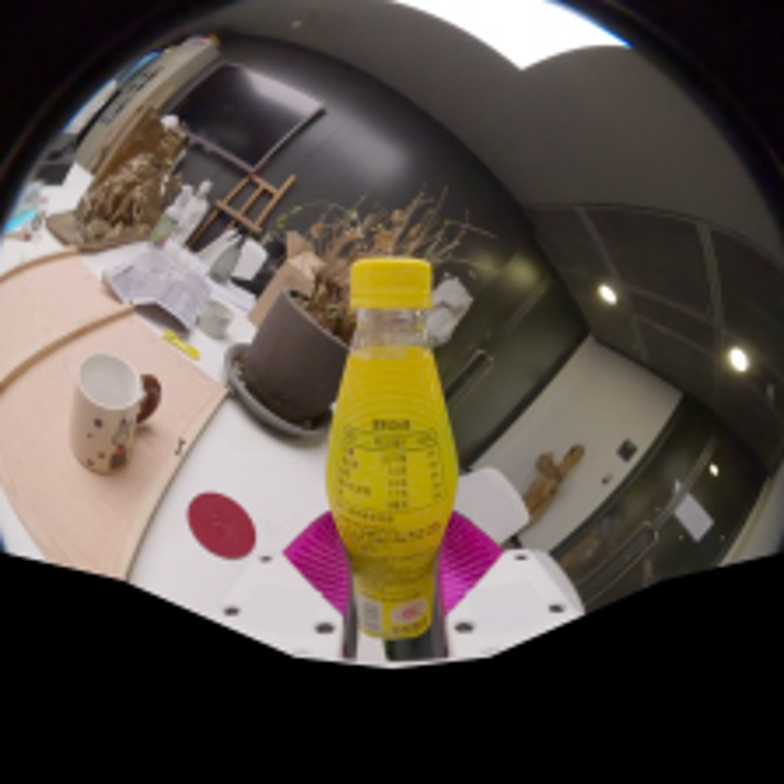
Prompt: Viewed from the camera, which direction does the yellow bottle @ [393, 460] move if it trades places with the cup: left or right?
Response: left

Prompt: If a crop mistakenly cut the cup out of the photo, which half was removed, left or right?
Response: left

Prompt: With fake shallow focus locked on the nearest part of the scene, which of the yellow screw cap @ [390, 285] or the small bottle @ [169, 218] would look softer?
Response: the small bottle

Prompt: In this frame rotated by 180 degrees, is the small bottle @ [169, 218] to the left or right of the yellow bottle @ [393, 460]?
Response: right

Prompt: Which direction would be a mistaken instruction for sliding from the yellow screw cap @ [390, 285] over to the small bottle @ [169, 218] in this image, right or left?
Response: right

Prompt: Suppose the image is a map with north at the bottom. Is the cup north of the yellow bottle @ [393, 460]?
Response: no

